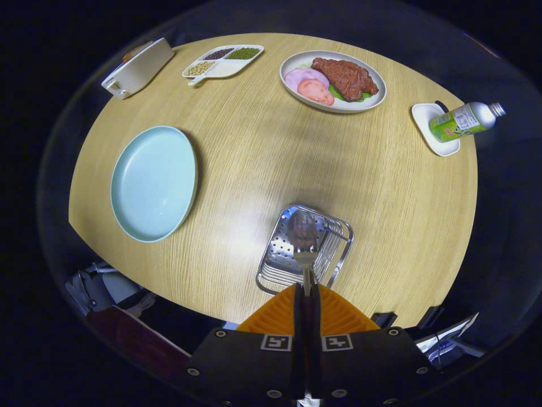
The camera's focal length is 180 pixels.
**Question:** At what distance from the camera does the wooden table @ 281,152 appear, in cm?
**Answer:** Looks like 27.0 cm.

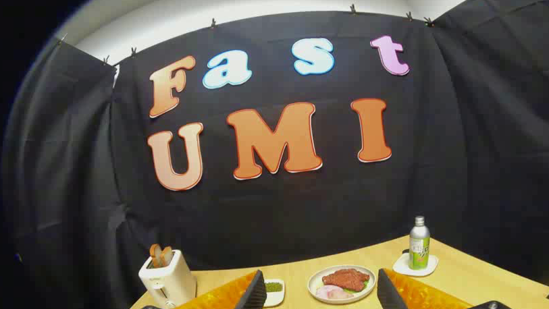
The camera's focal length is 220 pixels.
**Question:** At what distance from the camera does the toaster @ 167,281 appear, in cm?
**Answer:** Looks like 44.4 cm.

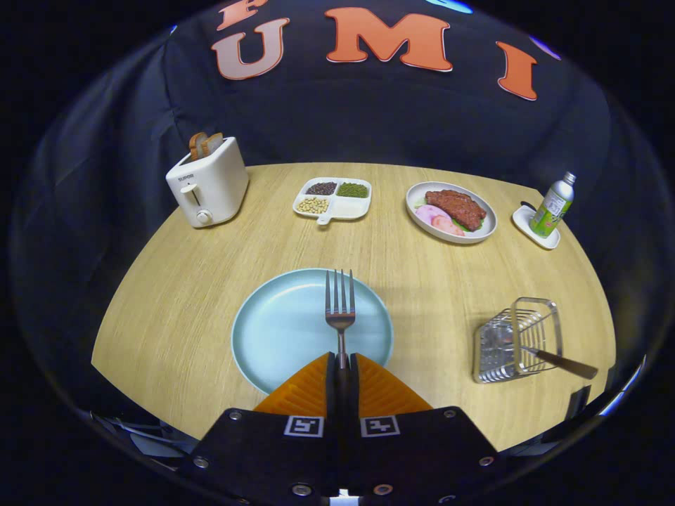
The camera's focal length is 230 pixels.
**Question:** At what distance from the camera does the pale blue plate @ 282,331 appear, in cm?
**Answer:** Looks like 27.3 cm.

